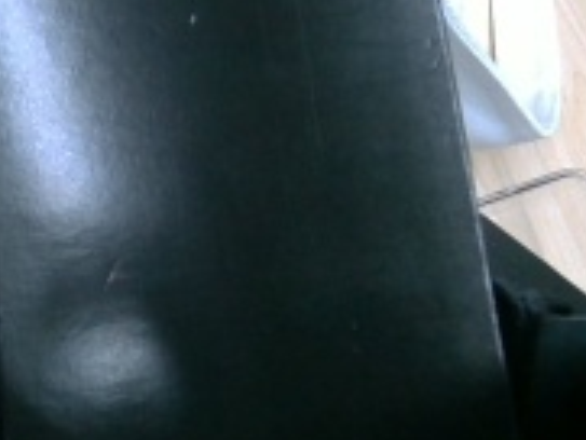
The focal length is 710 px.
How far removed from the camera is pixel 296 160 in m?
0.077

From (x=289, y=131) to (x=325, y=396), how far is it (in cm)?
2.8

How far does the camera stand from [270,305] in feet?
0.247

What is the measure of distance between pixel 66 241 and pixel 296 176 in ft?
0.084

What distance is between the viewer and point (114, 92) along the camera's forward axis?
74 mm

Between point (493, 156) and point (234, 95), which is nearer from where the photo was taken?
point (234, 95)

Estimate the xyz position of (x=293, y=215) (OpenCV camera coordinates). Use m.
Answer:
(0.000, -0.001, 0.077)

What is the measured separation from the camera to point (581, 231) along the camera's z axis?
0.316m

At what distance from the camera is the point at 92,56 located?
74 millimetres

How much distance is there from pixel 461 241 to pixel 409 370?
0.015 m

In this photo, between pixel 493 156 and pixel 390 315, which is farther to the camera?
pixel 493 156

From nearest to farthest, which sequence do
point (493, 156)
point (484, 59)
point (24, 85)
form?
point (24, 85) → point (484, 59) → point (493, 156)

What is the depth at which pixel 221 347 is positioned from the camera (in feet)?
0.242

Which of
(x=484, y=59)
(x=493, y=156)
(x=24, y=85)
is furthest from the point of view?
(x=493, y=156)

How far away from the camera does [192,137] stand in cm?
7.6

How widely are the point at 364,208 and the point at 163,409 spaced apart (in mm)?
30

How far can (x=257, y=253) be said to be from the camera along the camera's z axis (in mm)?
76

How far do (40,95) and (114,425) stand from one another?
3.6 cm

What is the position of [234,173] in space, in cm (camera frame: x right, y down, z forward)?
(-0.6, -0.5, 7.6)

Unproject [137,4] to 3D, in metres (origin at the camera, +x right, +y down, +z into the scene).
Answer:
(-0.017, -0.024, 0.076)

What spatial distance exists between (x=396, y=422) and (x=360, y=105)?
0.111ft

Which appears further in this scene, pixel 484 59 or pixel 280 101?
pixel 484 59

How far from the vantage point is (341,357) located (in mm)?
76
